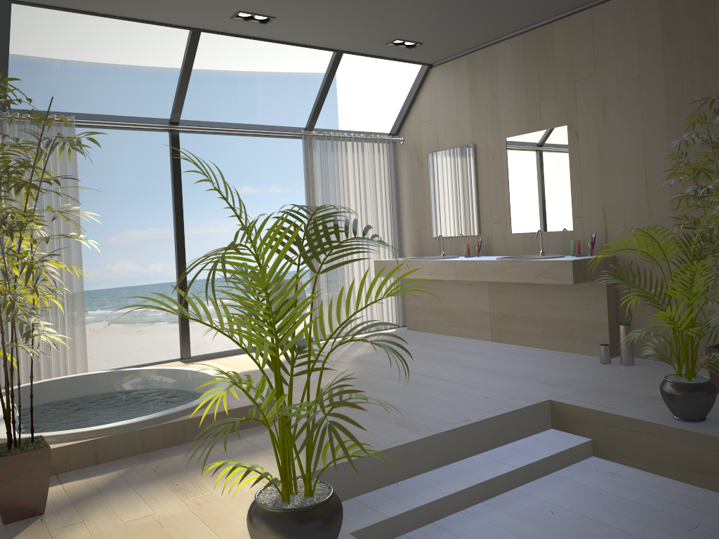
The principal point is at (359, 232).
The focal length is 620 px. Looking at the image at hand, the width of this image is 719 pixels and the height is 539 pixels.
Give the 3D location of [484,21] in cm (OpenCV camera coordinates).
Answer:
(104, -175, 516)

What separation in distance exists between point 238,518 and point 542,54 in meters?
4.39

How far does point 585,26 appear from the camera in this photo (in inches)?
194

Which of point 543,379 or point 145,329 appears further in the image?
point 145,329

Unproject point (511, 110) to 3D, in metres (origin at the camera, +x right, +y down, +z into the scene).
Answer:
(1.36, -1.09, 5.56)

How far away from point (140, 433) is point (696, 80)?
4112 millimetres

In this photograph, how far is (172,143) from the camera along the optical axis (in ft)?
18.0

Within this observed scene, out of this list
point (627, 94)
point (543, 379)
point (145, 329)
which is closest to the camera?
point (543, 379)

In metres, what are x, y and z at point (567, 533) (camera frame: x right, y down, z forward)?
(0.87, 1.26, 2.61)

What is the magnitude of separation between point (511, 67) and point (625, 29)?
3.62 feet

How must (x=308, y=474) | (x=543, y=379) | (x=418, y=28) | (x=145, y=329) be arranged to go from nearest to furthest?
(x=308, y=474)
(x=543, y=379)
(x=418, y=28)
(x=145, y=329)

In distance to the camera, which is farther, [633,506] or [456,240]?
[456,240]

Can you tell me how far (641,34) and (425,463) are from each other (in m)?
3.44

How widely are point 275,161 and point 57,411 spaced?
42.3 feet

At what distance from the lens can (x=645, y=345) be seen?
15.1 ft

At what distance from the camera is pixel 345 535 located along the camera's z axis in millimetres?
2141

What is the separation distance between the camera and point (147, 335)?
1520 centimetres

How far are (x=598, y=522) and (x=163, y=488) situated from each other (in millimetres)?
1879

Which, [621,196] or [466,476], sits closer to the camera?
[466,476]

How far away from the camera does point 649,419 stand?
10.6 feet

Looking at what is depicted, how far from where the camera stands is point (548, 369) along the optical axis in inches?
176

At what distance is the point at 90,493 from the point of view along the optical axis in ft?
8.67

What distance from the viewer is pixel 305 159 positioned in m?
6.13
